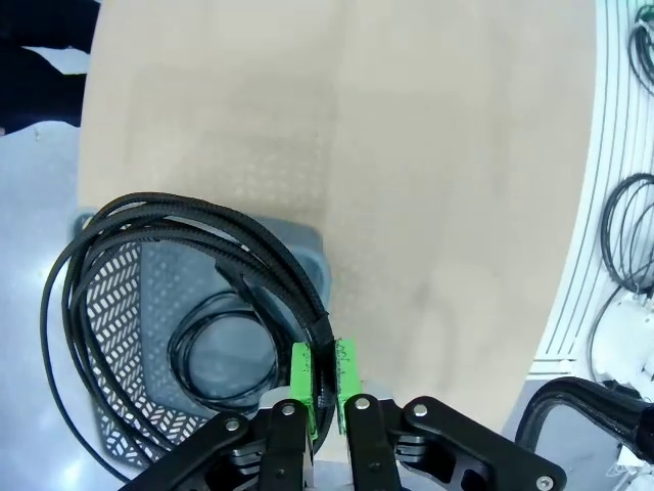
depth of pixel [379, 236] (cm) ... 38.3
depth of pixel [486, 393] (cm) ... 43.6
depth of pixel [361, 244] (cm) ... 38.5
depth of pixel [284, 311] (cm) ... 40.2
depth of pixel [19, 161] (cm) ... 117.3
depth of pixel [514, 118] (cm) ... 34.4
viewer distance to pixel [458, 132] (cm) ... 35.1
